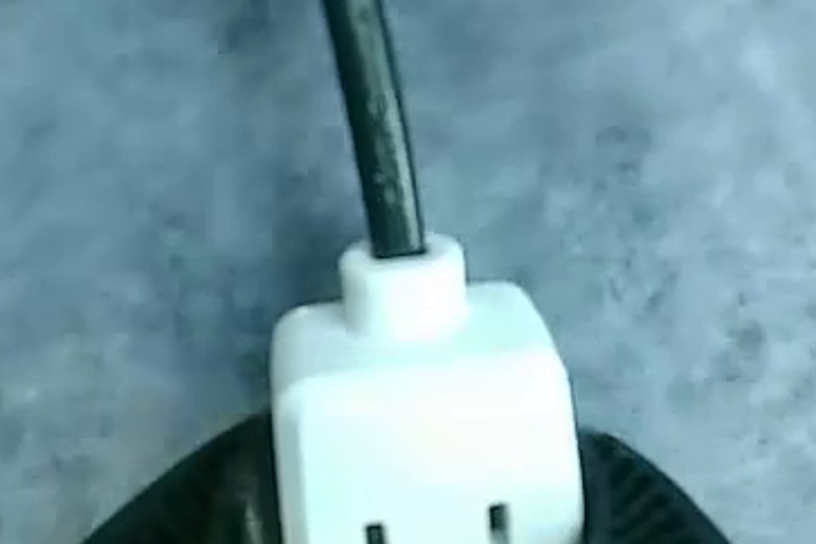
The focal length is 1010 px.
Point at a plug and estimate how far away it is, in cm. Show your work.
Position in the image: (428, 448)
Edges: (282, 514), (581, 479)
Size in the image = sqrt((581 - 282)**2 + (514 - 479)**2) = 301 px
True size ~ 3.1 cm
Depth = focal length * true size / size in the image = 1010 * 3.1 / 301 = 10.4 cm
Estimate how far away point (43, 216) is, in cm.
11.9
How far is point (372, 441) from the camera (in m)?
0.099
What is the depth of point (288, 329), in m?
0.108
